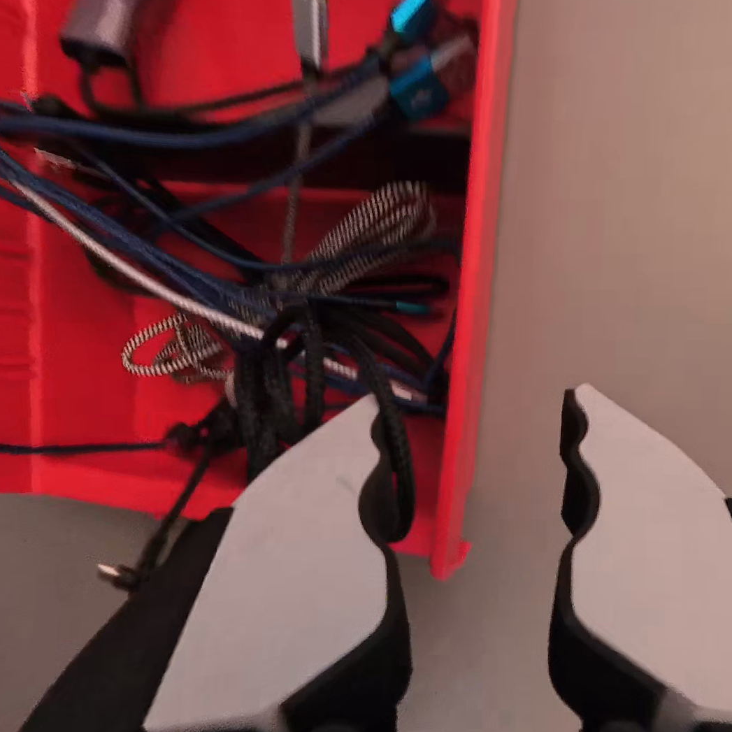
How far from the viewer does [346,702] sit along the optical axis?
0.067 meters

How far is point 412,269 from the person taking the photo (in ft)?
0.853

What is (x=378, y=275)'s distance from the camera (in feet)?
0.857

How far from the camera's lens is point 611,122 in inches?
9.36

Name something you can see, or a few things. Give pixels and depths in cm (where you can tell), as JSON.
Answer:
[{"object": "red bin", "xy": [490, 124], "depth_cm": 15.9}, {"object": "usb-c cables", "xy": [251, 268]}]

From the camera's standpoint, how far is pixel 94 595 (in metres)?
0.347

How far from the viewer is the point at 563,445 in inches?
4.69

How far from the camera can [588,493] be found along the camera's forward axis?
0.089 m

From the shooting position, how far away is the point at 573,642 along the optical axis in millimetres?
64
